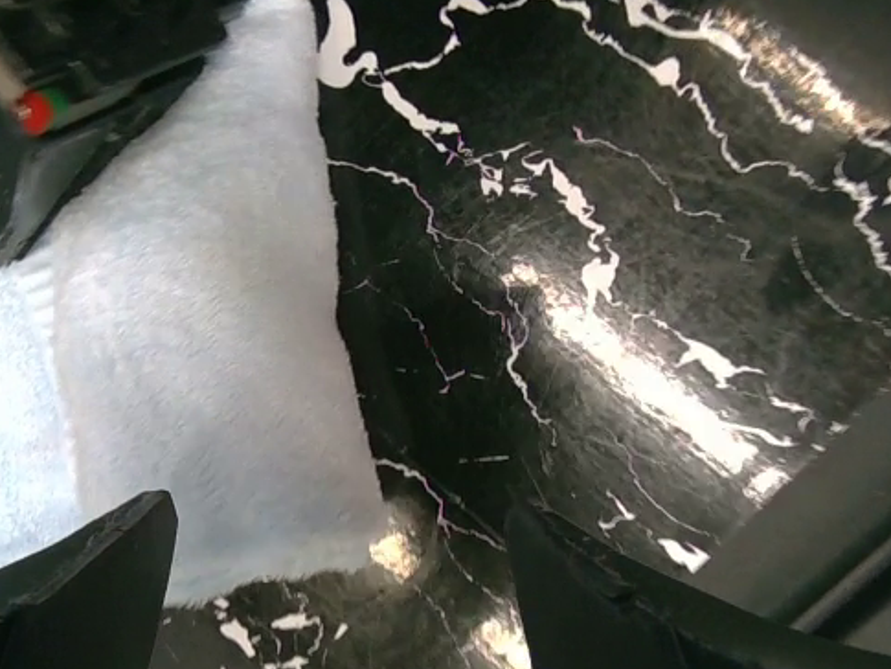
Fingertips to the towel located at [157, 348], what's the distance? 6.7 centimeters
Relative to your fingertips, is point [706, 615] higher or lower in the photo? lower
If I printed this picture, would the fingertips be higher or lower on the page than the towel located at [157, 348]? lower
